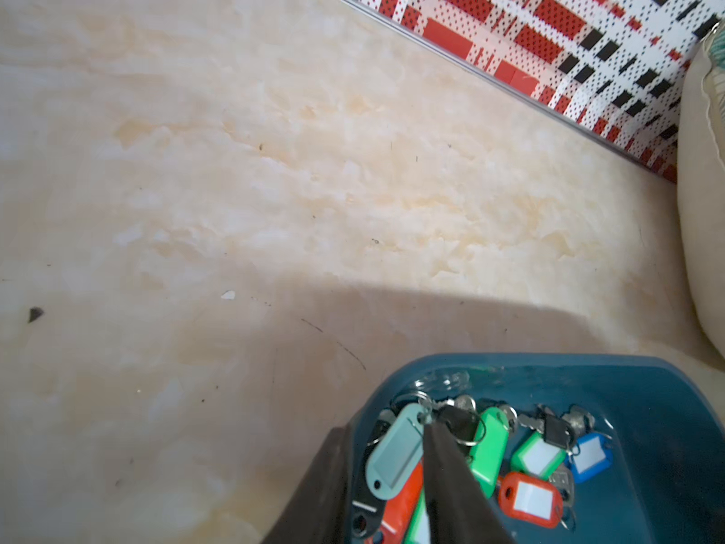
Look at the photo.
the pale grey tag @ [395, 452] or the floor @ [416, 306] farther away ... floor
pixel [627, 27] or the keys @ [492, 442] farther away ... pixel [627, 27]
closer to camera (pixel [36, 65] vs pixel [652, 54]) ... pixel [36, 65]
